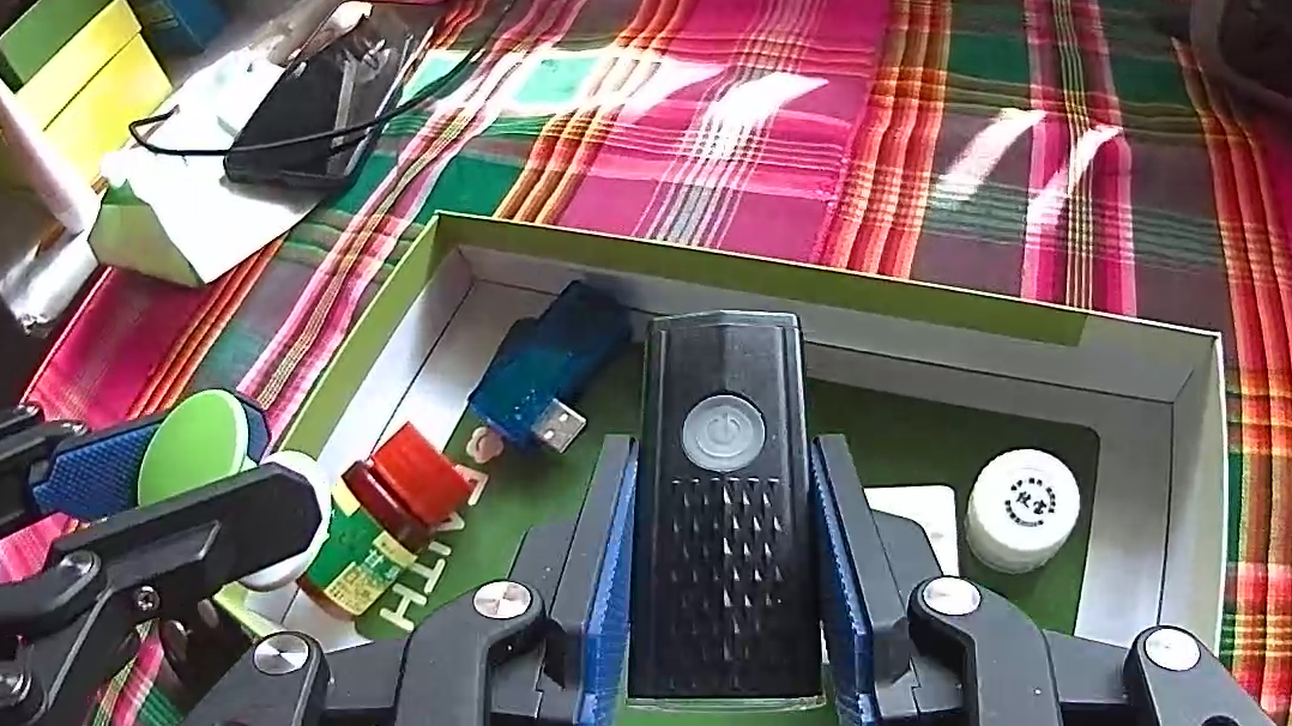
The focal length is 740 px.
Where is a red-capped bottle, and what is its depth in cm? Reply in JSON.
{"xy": [380, 531], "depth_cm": 17.1}
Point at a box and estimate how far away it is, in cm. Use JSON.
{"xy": [1189, 429], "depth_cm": 16.4}
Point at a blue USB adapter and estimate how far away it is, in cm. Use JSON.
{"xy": [548, 363], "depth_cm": 21.3}
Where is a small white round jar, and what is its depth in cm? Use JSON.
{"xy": [1024, 507], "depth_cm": 15.7}
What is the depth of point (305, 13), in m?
0.495
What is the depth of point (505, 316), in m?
0.246
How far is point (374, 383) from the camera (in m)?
0.217
